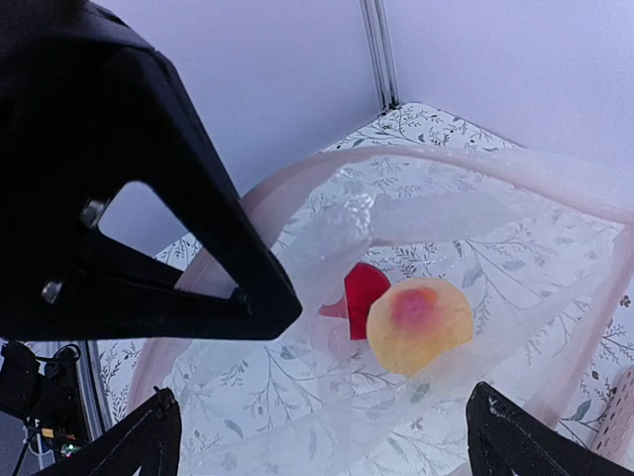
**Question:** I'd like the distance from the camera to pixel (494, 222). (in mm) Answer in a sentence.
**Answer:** Seen from the camera, pixel (494, 222) lies at a depth of 385 millimeters.

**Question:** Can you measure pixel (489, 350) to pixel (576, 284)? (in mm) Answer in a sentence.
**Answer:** The estimated distance from pixel (576, 284) to pixel (489, 350) is 134 millimeters.

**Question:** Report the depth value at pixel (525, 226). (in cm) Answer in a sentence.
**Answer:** The depth of pixel (525, 226) is 36.7 centimeters.

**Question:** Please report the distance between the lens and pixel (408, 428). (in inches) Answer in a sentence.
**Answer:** Pixel (408, 428) sits 10.3 inches from the camera.

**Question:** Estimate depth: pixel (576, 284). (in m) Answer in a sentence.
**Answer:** The camera sees pixel (576, 284) at a depth of 0.299 meters.

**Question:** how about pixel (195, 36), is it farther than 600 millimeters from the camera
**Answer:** no

